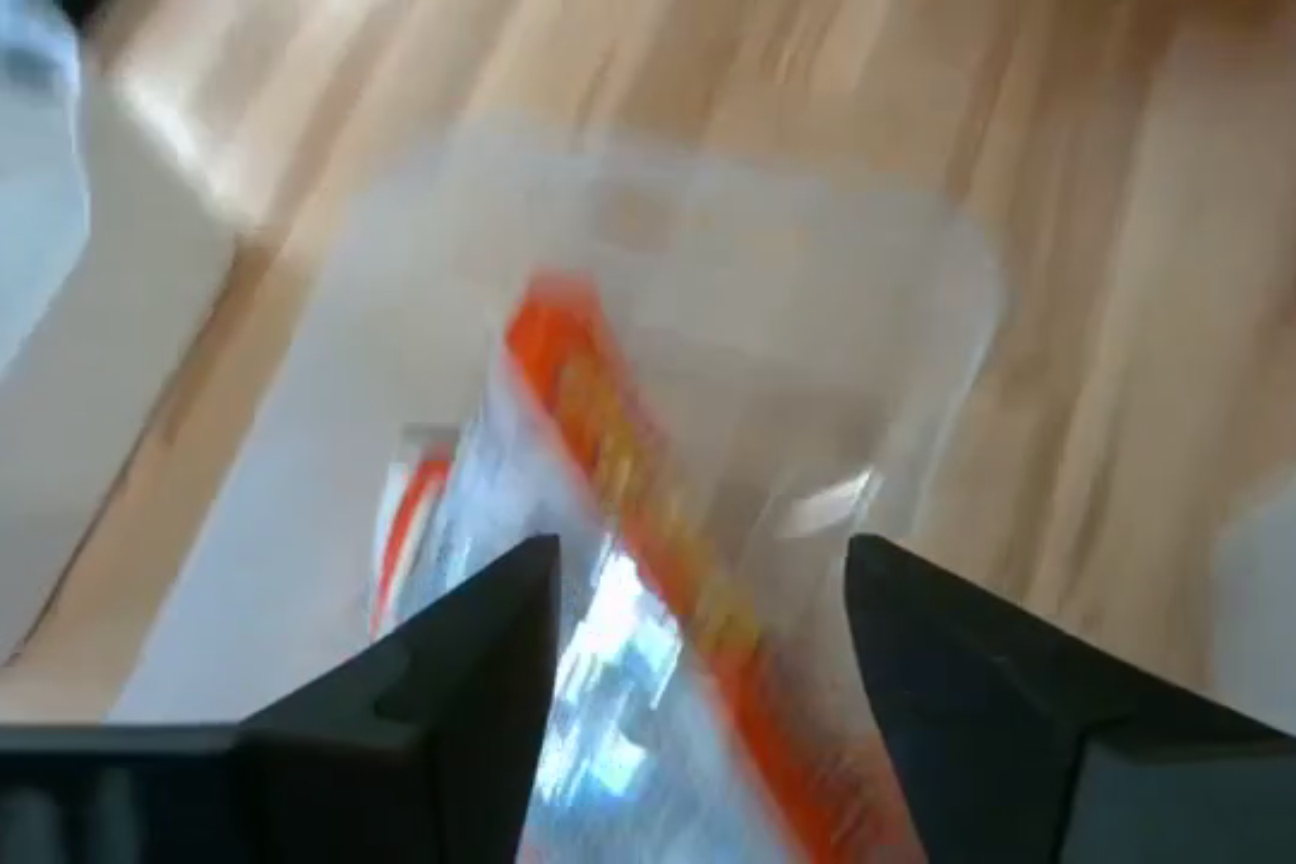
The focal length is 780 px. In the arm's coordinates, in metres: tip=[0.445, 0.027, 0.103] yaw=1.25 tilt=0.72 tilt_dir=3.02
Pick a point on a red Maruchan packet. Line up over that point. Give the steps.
Red Maruchan packet: pixel (675, 577)
Going straight down, the gripper lands at: (725, 594)
Error right in the picture ~ -0.008 m
Error up in the picture ~ 0.003 m
Picture right, in the arm's axes = (cos(yaw), sin(yaw)) = (cos(1.25), sin(1.25)) = (0.315, 0.949)
Picture up, in the arm's axes = (-sin(yaw), cos(yaw)) = (-0.949, 0.315)
Move = error right * picture right + error up * picture up = -0.008 * (0.315, 0.949) + 0.003 * (-0.949, 0.315) = (-0.005, -0.007) m
Goal = tip + move = (0.445, 0.027) + (-0.005, -0.007) = (0.440, 0.020) m
Distance to move = sqrt((-0.005)**2 + (-0.007)**2) = 0.009 m
Lined up before the move (within 0.02 m)? 0.009 < 0.02, so yes
